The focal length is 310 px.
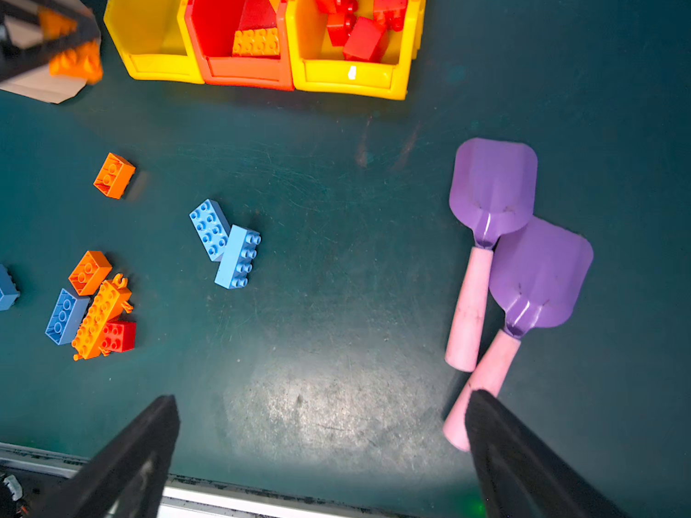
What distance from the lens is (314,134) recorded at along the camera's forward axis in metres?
0.347

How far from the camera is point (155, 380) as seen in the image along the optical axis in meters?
0.377

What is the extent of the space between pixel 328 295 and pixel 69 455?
1.380 ft

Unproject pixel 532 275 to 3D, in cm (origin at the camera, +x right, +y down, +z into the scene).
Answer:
(15.5, 1.2, 28.2)

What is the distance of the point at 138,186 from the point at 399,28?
0.376m

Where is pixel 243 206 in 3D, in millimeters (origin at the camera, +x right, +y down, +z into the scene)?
(-125, -61, 362)

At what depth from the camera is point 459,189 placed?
0.299m

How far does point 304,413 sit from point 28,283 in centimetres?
46.8

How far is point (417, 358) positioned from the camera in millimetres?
320

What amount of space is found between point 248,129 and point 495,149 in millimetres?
272

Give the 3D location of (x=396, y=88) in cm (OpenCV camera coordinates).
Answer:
(4.8, -15.5, 29.6)

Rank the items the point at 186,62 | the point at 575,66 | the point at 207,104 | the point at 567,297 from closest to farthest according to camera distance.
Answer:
the point at 567,297 < the point at 575,66 < the point at 186,62 < the point at 207,104

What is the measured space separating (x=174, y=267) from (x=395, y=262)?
275mm

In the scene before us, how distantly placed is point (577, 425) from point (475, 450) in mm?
262

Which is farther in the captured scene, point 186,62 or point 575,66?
point 186,62

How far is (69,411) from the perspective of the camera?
402 mm

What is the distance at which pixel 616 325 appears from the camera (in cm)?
29.2

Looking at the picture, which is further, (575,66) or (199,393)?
(199,393)

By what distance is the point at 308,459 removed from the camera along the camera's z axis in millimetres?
337

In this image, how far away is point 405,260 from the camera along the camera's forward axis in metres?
0.325

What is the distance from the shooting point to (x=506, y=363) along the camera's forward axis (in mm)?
280

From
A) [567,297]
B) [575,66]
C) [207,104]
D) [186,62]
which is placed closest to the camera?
[567,297]
